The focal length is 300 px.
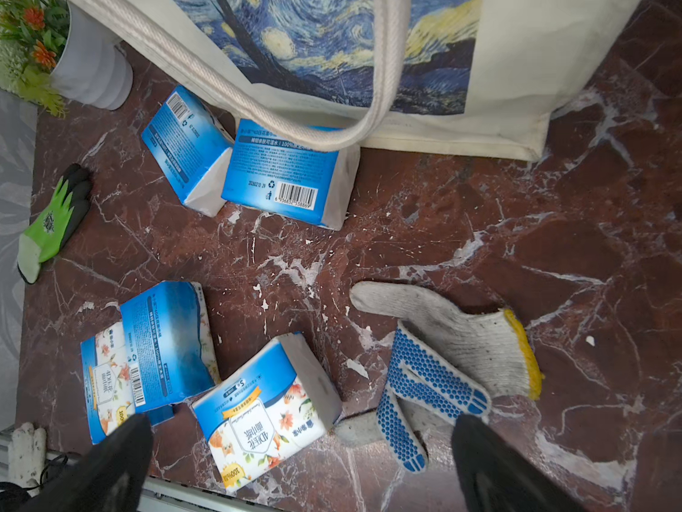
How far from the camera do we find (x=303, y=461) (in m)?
0.35

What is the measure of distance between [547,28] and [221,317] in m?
0.40

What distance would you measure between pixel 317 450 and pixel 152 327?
0.771 ft

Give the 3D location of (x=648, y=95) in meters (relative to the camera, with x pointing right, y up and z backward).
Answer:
(0.254, 0.126, -0.294)

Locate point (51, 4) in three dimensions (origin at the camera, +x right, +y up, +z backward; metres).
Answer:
(-0.416, 0.339, -0.380)

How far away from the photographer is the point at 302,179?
0.30 metres

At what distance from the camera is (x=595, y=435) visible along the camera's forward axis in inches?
11.11

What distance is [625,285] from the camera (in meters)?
0.29

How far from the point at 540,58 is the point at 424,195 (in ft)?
0.48

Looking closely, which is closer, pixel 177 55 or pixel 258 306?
pixel 177 55

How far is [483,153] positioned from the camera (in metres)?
0.32

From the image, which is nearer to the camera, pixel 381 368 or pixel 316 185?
pixel 316 185

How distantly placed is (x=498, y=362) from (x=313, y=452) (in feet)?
0.70

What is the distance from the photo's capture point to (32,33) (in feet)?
1.23

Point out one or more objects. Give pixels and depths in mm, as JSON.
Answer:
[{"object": "green glove", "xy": [56, 220], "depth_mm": 511}]

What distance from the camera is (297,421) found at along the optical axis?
0.918 ft

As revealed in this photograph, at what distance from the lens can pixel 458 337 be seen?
1.012 ft
